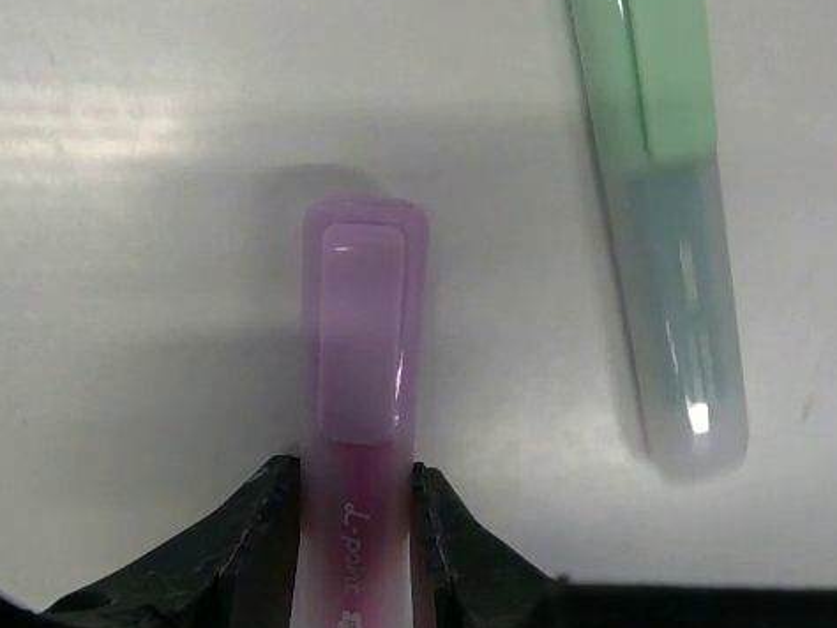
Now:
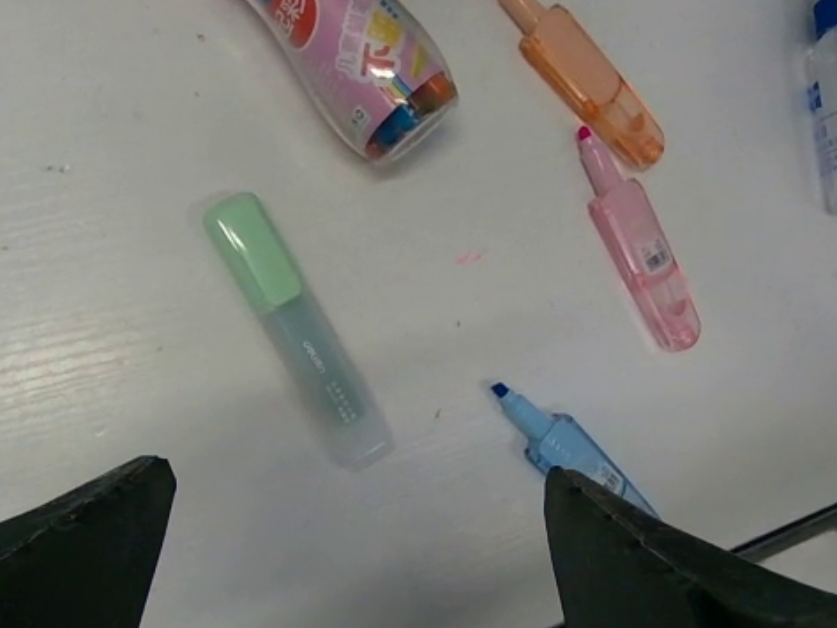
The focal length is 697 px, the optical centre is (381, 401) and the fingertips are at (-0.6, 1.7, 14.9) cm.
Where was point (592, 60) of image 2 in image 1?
out of view
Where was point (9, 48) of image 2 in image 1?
out of view
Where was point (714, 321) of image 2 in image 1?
out of view
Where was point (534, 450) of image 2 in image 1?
out of view
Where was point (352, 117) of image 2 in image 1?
out of view
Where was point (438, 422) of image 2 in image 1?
[805, 423]
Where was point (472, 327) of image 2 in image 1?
out of view
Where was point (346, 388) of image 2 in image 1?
[715, 348]
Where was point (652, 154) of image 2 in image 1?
out of view
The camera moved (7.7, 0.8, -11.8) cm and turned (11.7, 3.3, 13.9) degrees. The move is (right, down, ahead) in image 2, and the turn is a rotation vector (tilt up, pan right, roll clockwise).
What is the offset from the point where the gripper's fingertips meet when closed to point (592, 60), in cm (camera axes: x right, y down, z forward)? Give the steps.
In image 1: out of view, so can't triangulate
Estimated depth ≈ 30.8 cm
Right of the camera ≈ 9.4 cm
Down from the camera ≈ -15.3 cm
From the fingertips = (right, down, depth) − fingertips = (9.4, -15.3, 30.8) − (-0.6, 1.7, 14.9) = (10.0, -17.0, 15.9) cm
Would the fingertips close on that exact spot? no
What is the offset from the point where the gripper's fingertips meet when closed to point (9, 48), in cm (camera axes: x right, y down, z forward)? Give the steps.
In image 1: out of view, so can't triangulate
Estimated depth ≈ 24.9 cm
Right of the camera ≈ -13.5 cm
Down from the camera ≈ -12.8 cm
From the fingertips = (right, down, depth) − fingertips = (-13.5, -12.8, 24.9) − (-0.6, 1.7, 14.9) = (-12.9, -14.5, 10.0) cm
Would the fingertips close on that exact spot? no
